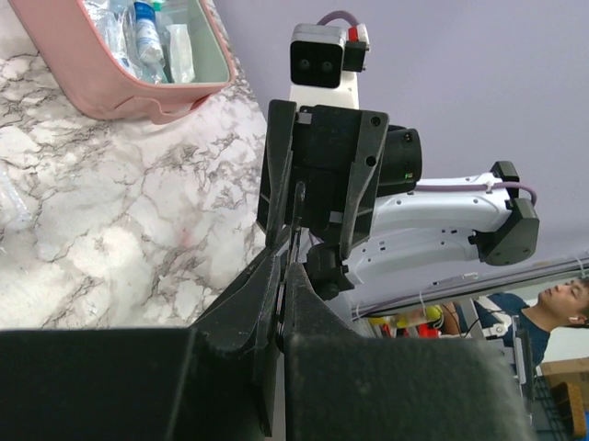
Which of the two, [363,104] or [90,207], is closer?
[90,207]

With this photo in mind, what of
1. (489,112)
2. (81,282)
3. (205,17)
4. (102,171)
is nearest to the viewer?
(81,282)

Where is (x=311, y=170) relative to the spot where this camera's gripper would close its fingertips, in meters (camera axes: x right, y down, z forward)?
(0.018, -0.063, 0.145)

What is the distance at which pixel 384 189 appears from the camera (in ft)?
1.30

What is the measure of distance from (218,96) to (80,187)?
0.38 metres

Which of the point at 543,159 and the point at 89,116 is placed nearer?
the point at 89,116

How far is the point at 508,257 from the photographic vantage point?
47.8 cm

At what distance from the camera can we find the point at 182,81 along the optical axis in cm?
54.4

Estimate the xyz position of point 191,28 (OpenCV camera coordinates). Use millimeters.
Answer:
(-164, -308, 558)

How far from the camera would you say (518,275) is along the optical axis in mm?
803

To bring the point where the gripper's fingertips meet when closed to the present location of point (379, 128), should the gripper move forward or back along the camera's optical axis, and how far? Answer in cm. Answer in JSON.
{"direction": "forward", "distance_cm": 12.1}

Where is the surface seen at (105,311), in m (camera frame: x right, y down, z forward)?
(-0.193, 0.088, 0.360)

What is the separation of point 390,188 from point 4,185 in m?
0.37

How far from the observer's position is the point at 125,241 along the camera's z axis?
40.6 centimetres

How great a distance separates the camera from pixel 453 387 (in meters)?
0.03

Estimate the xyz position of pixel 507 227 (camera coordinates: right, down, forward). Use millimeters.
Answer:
(255, 3, 434)

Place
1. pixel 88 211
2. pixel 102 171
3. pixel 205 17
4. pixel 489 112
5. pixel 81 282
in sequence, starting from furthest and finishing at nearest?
pixel 489 112
pixel 205 17
pixel 102 171
pixel 88 211
pixel 81 282

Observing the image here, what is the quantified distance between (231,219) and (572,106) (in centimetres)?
69.2

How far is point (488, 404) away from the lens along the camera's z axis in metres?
0.03

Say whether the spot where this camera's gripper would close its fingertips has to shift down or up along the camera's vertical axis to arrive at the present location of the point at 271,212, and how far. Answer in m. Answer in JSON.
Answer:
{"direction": "up", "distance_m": 0.027}

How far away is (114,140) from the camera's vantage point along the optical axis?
1.419 ft

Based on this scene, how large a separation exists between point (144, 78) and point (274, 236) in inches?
13.33

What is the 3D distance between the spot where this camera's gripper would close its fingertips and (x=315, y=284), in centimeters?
44.3

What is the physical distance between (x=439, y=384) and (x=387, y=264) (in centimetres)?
53.0

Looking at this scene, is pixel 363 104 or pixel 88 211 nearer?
pixel 88 211

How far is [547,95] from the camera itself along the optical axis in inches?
27.56

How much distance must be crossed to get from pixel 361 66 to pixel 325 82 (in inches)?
1.25
